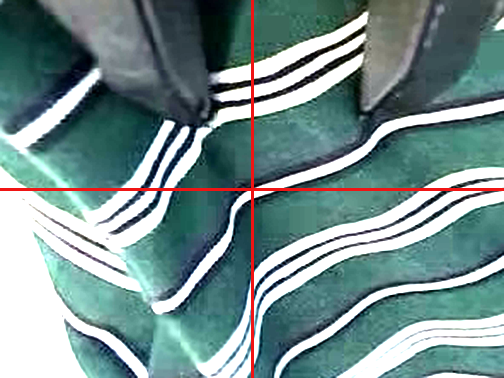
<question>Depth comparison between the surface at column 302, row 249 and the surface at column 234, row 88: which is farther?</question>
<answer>surface at column 302, row 249</answer>
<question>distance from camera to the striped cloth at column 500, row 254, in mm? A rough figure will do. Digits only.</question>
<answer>122</answer>
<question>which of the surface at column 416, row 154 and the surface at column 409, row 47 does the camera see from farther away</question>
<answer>surface at column 416, row 154</answer>
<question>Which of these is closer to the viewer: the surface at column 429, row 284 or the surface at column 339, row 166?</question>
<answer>surface at column 339, row 166</answer>
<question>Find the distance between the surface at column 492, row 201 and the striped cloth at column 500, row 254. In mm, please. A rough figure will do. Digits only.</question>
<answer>17</answer>
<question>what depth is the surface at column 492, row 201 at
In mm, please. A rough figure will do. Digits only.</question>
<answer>112</answer>
